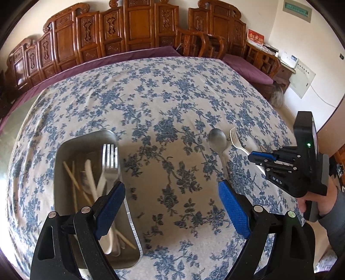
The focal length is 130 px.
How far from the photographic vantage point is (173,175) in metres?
0.225

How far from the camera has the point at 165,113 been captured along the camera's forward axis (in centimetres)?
30.6

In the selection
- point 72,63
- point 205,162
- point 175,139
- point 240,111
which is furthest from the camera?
point 72,63

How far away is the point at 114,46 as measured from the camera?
0.829 m

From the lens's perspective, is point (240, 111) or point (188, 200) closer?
point (188, 200)

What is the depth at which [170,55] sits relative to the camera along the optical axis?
821 mm

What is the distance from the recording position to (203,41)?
562mm

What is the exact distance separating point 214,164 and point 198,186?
5.6cm

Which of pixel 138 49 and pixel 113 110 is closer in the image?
pixel 113 110

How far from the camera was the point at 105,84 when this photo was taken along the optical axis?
0.368m

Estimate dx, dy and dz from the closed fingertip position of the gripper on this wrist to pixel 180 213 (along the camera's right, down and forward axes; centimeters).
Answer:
(1.3, 7.0, 5.9)

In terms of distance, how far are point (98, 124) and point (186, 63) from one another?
0.454 metres

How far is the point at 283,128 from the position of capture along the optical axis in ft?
1.080

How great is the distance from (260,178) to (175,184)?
0.596 feet

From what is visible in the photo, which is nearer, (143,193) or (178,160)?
(143,193)

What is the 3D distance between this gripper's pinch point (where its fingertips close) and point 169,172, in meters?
0.097

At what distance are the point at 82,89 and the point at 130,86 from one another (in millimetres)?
190

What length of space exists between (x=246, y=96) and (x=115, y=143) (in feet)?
1.431

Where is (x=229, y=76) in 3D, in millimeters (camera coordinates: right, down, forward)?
(244, -303, 475)

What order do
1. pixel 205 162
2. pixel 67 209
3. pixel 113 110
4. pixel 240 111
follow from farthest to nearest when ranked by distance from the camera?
1. pixel 240 111
2. pixel 113 110
3. pixel 205 162
4. pixel 67 209

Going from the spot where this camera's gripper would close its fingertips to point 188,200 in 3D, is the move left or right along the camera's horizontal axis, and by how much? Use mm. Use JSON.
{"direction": "right", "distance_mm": 27}

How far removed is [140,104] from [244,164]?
0.924 ft

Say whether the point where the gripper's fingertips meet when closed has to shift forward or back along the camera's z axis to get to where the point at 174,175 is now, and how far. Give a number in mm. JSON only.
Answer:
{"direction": "forward", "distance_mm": 94}

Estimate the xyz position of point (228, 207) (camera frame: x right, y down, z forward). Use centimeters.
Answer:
(4.5, 4.9, 9.1)

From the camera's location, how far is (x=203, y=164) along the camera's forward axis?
24.1 cm

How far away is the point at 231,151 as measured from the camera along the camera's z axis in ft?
0.855

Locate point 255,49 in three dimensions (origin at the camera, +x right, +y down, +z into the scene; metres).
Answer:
(0.874, -1.017, 0.892)
